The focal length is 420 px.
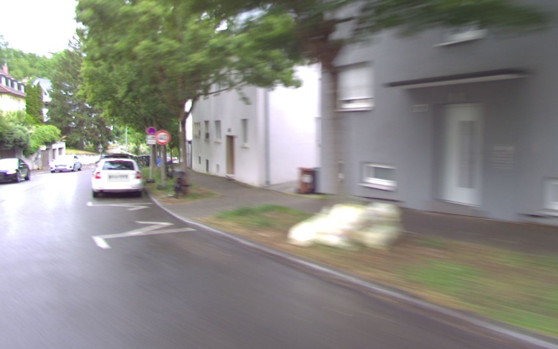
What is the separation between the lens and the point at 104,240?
19.5 meters

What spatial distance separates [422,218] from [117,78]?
18.0 meters

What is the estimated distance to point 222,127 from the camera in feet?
80.9

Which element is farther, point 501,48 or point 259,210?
point 259,210

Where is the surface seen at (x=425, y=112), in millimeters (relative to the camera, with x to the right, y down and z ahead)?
(3207, -1313, 8885)

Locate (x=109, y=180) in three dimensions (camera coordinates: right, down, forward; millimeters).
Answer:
(-6087, 189, 15780)

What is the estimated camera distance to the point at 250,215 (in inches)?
377

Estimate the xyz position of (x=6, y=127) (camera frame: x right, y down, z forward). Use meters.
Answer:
(-22.52, -3.88, 36.55)

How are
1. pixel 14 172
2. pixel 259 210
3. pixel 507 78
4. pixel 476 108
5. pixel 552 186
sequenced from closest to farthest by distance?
pixel 552 186
pixel 507 78
pixel 476 108
pixel 259 210
pixel 14 172

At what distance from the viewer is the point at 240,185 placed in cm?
1999

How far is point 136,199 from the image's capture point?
15604 millimetres

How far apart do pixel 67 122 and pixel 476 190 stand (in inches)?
2973

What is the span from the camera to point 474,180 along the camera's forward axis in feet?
26.9

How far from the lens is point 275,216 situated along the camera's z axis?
365 inches

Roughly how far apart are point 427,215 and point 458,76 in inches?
109

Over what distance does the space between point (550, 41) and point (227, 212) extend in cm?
740

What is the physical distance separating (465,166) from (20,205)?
12.9 m

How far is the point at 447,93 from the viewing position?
8.35m

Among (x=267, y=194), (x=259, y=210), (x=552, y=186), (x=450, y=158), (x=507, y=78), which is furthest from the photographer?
(x=267, y=194)

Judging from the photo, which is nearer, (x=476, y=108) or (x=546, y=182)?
(x=546, y=182)

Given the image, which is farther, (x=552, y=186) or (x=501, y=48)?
(x=501, y=48)

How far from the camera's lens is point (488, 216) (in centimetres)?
772

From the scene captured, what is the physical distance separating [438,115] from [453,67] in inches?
40.0
